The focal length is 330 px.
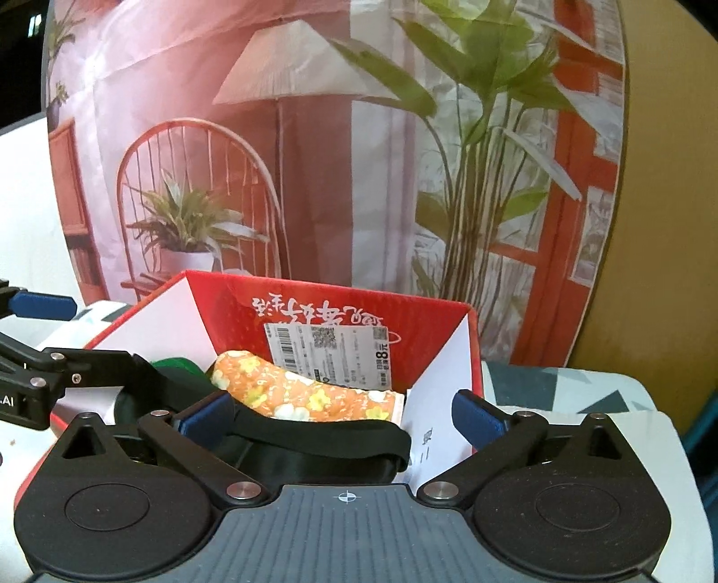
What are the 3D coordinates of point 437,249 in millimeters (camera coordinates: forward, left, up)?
(485, -135, 96)

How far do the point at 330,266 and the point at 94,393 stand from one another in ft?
1.352

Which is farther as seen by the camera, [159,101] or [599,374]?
[159,101]

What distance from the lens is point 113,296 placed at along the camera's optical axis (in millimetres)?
752

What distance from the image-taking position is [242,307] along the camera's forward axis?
1.146 ft

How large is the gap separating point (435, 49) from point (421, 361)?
400 millimetres

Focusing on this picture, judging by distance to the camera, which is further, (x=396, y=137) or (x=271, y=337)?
(x=396, y=137)

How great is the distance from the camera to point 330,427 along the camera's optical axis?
8.77 inches

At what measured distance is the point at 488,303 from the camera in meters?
0.496

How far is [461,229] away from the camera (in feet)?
1.499

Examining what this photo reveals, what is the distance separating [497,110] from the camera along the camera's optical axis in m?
0.354

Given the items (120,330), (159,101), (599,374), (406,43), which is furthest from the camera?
(159,101)

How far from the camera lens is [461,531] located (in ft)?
0.148

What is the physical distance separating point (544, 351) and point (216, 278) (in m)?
0.514

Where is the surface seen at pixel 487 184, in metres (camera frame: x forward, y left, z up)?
(0.412, -0.194, 0.178)

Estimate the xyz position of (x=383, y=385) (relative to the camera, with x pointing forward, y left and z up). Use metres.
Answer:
(0.345, -0.038, -0.075)

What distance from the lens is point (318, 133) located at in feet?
1.433

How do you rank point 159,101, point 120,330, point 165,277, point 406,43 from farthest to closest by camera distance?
point 165,277 > point 159,101 > point 406,43 > point 120,330

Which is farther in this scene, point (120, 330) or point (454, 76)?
point (454, 76)

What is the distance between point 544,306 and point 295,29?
1.858 ft

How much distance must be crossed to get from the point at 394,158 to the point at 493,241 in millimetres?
185

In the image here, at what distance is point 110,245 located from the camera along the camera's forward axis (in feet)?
2.171

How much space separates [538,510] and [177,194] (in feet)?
2.173
